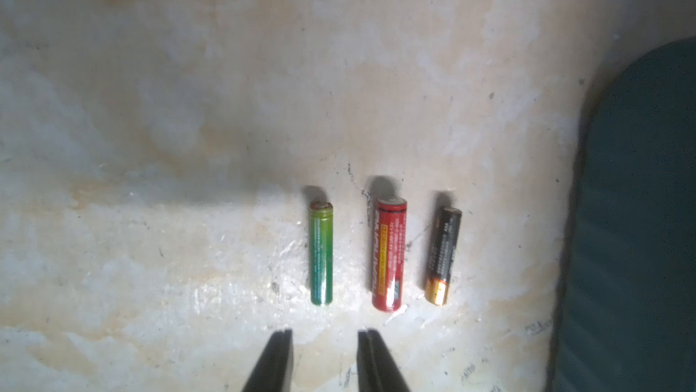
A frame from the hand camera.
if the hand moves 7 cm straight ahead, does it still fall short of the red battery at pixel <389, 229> No.
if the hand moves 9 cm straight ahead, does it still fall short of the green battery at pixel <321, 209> No.
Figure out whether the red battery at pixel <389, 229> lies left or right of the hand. Horizontally, the red battery at pixel <389, 229> is offset from the gripper to the right.
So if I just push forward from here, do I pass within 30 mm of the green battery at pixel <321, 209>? Yes.
